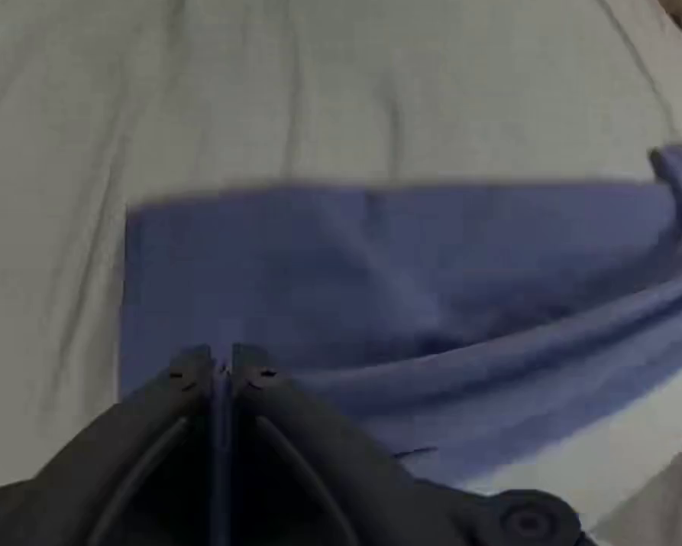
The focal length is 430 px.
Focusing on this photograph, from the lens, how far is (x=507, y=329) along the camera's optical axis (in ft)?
0.77

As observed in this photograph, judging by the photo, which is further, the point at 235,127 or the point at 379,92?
the point at 379,92

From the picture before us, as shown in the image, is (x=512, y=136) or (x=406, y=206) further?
(x=512, y=136)

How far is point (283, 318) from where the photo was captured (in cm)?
19.6

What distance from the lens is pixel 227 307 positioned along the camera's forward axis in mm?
189

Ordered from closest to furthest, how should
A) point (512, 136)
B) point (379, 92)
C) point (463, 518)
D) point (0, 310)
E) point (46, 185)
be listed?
1. point (463, 518)
2. point (0, 310)
3. point (46, 185)
4. point (379, 92)
5. point (512, 136)

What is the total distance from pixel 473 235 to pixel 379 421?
0.12 metres

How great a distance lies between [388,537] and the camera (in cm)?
5.8

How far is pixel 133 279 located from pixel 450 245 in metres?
0.17

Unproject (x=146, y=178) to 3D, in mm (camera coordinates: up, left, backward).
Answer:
(46, 96, -197)

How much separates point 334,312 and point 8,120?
0.20m

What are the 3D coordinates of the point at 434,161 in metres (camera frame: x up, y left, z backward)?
(0.066, -0.060, -0.264)

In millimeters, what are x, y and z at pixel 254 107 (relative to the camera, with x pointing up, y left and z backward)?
(95, 48, -234)

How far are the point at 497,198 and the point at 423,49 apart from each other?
0.430ft

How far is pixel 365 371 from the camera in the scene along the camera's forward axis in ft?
0.64

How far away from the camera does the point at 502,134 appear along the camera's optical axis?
298 millimetres

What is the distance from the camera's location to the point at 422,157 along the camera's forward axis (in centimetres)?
26.3

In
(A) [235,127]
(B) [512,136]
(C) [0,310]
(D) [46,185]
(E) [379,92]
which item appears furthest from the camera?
(B) [512,136]

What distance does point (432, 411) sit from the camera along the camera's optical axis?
7.82 inches

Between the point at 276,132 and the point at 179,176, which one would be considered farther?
the point at 276,132

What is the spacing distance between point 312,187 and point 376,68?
0.381 feet

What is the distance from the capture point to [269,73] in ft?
0.81

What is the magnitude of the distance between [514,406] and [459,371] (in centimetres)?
4.3
